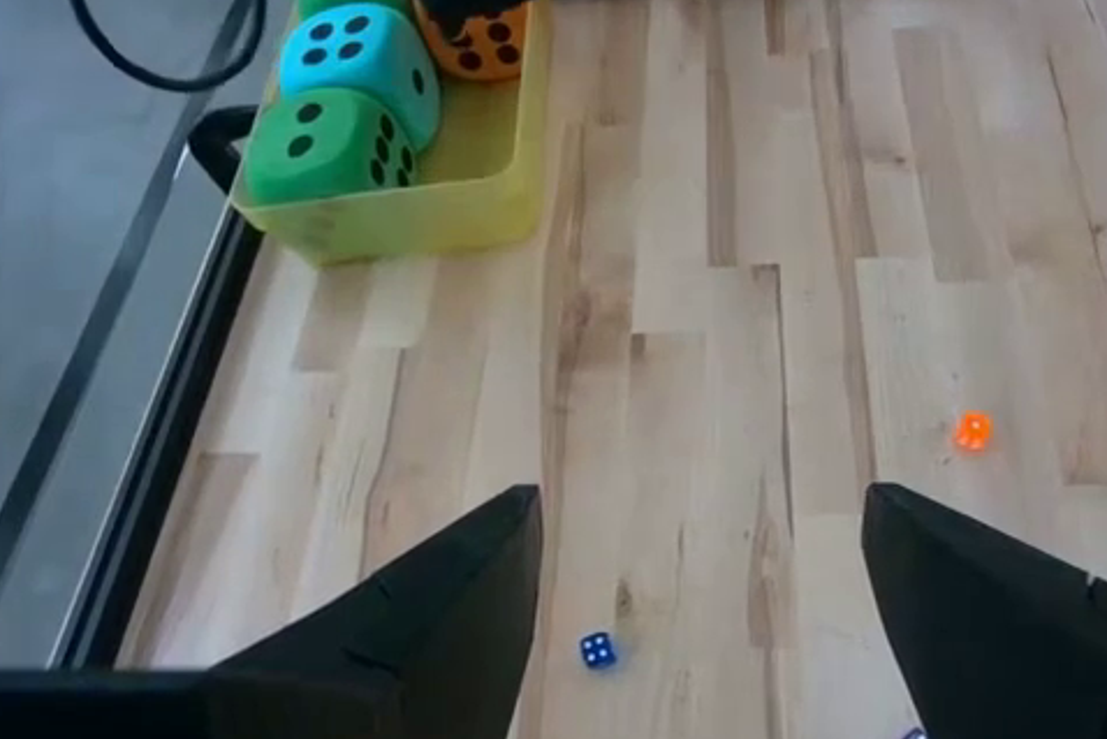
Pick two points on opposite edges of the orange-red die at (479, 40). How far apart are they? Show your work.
Actual span ≈ 7.1 cm
Edges: (425, 38), (522, 42)
Apparent span = sqrt((522 - 425)^2 + (42 - 38)^2) = 97 px
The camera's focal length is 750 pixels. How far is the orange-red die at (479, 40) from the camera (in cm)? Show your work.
Distance from the camera = focal length * actual span / apparent span = 750 * 7.1 / 97 = 54.9 cm
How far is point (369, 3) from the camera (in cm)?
50.3
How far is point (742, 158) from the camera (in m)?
0.49
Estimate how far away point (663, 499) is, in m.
0.39
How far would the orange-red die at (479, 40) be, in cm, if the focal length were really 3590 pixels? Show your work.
Distance from the camera = focal length * actual span / apparent span = 3590 * 7.1 / 97 = 262.8 cm
